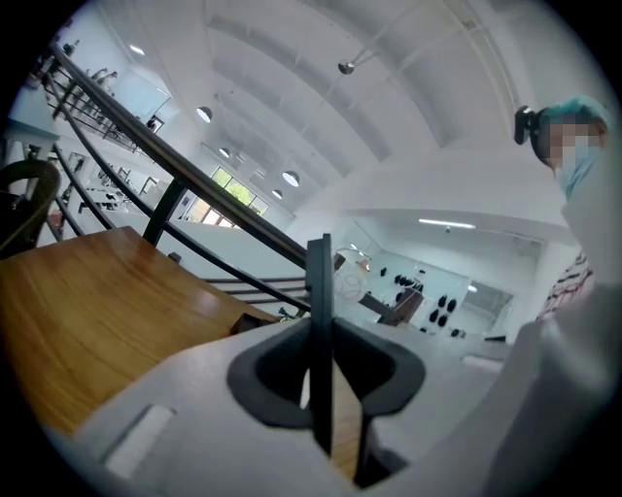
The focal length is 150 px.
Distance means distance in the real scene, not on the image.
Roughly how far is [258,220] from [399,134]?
3225 mm

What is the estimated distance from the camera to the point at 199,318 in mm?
283

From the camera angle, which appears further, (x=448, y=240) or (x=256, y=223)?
(x=448, y=240)

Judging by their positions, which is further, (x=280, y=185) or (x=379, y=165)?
(x=280, y=185)

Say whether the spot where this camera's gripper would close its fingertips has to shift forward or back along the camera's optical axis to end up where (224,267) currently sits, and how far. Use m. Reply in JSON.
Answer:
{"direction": "forward", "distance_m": 0.406}

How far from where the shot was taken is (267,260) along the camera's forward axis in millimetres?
2072

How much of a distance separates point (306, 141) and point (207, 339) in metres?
4.886

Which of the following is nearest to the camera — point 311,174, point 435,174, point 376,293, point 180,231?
point 180,231

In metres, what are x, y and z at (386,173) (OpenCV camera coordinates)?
(1.441, -1.526, 2.651)

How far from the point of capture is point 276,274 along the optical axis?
2165 mm

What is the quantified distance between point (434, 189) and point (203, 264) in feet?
10.442

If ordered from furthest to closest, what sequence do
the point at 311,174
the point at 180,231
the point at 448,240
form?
the point at 311,174, the point at 448,240, the point at 180,231

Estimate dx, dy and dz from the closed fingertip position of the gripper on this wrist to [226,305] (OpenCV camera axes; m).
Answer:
(-0.285, 0.127, 0.290)

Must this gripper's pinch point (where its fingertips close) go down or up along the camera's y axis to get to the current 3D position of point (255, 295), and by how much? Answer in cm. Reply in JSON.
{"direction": "down", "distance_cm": 67.6}

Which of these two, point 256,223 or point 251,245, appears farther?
point 251,245

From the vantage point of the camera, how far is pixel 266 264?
2074 millimetres

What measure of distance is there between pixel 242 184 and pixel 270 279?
522.1 centimetres

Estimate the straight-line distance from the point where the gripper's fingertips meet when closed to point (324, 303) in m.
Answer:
0.014

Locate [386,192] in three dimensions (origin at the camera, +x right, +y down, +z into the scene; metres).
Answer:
(1.233, -0.965, 2.341)

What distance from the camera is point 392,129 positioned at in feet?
7.164

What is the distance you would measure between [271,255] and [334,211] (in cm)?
214.7

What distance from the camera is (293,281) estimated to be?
7.635ft

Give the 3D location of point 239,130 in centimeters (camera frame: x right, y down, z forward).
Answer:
(-281.6, -434.3, 421.5)

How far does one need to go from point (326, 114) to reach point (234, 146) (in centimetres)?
415.6

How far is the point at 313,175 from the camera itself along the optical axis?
16.559 ft

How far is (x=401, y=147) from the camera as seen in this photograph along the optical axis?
94.81 inches

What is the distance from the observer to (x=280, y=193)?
609.7 centimetres
